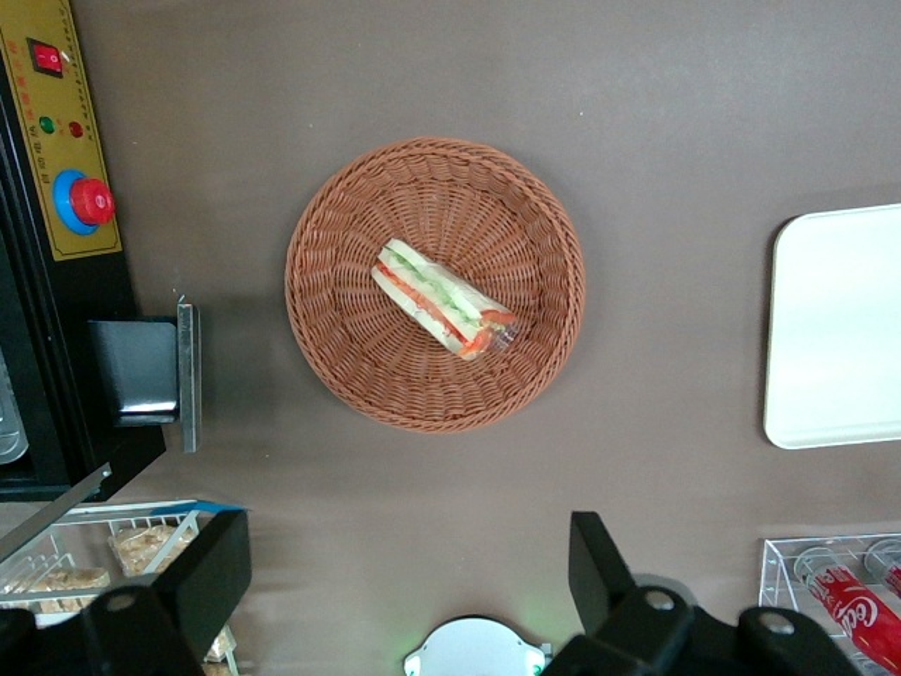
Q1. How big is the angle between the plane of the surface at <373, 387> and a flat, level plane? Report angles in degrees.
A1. 52 deg

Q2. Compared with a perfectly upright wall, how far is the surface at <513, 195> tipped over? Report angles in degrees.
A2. 26 deg

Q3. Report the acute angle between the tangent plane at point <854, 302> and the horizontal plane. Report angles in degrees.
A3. 1 deg

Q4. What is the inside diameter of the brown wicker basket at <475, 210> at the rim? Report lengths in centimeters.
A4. 27.3 centimeters

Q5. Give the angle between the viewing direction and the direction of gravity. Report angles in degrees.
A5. 17 deg

